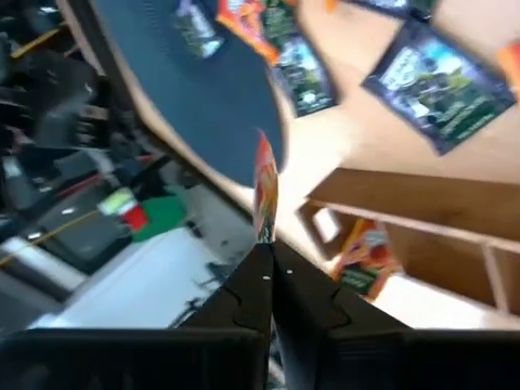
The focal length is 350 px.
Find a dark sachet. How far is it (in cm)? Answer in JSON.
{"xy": [430, 81], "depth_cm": 20.9}
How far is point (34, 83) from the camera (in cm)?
21.6
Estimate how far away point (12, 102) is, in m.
0.214
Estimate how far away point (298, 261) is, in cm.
9.0
